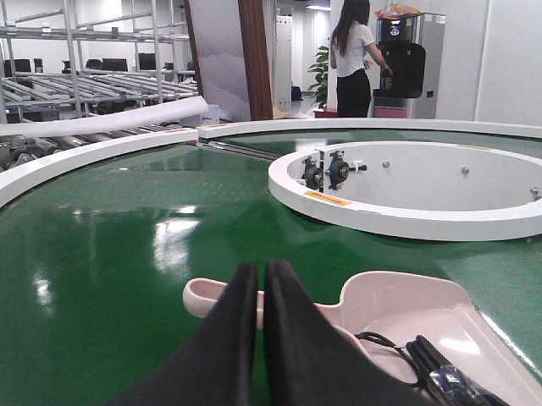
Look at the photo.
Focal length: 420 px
depth order the spot at pixel (207, 61) vs the spot at pixel (475, 150) - farther = the spot at pixel (207, 61)
depth order the spot at pixel (259, 391) vs the spot at pixel (198, 380) - farther = the spot at pixel (259, 391)
depth order the spot at pixel (422, 134) vs the spot at pixel (134, 140) - farther = the spot at pixel (422, 134)
measured distance the spot at pixel (475, 150) to the spot at pixel (207, 61) = 1.49 meters
sensor-to-spot at pixel (314, 120) distance = 1.67 meters
